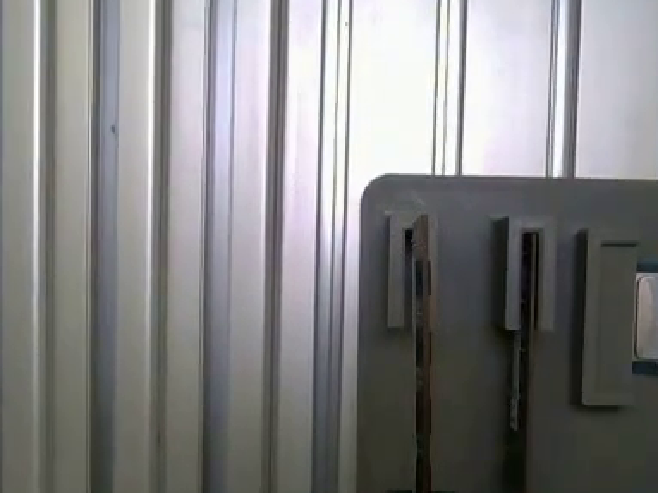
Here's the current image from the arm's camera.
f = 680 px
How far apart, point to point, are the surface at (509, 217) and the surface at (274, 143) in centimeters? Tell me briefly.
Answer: ~8.3 centimetres
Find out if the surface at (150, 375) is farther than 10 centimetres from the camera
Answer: yes
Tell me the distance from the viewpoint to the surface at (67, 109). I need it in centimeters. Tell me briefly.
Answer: About 23.9 centimetres from the camera.
